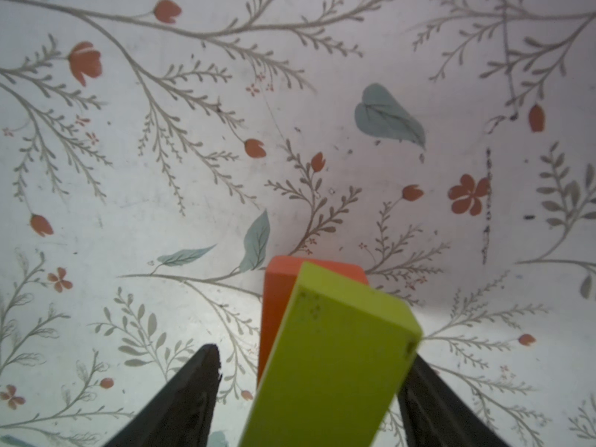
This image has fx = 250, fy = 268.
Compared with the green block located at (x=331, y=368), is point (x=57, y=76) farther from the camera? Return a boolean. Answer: True
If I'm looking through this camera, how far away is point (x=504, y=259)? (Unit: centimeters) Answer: 10.6
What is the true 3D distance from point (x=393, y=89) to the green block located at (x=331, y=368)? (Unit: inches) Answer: 3.8
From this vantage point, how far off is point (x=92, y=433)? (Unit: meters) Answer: 0.145
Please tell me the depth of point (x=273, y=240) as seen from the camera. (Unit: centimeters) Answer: 11.5
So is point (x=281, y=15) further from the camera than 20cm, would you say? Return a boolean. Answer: False
